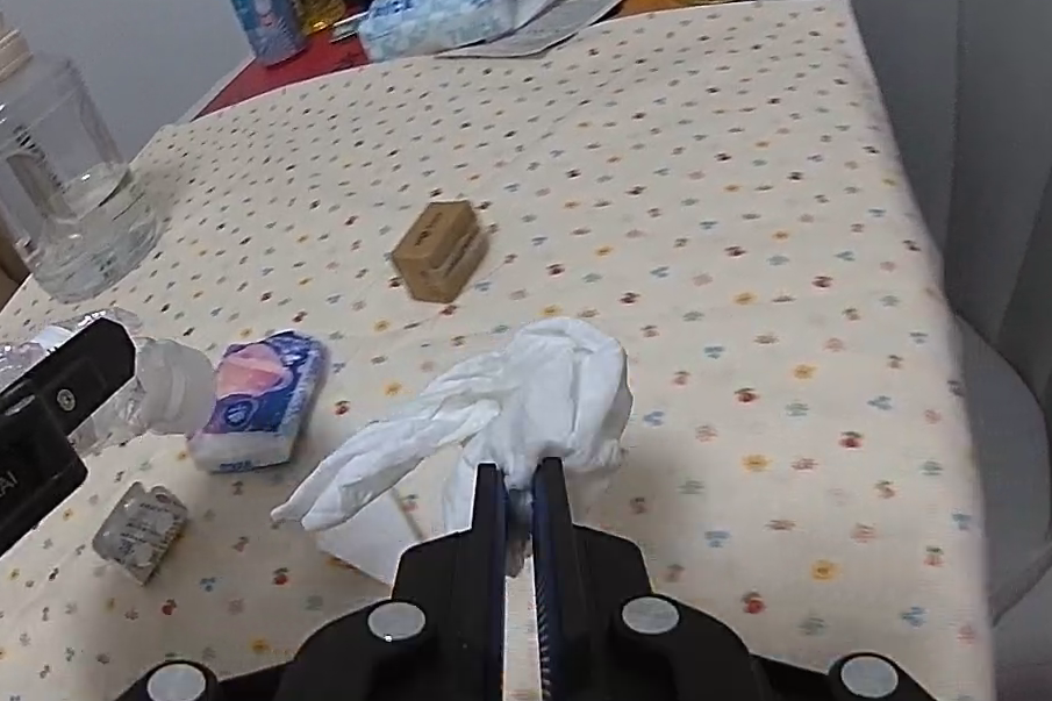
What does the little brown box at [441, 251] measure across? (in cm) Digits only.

3.9

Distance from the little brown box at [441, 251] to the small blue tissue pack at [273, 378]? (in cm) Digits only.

10.3

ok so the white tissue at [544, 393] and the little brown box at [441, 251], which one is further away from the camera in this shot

little brown box

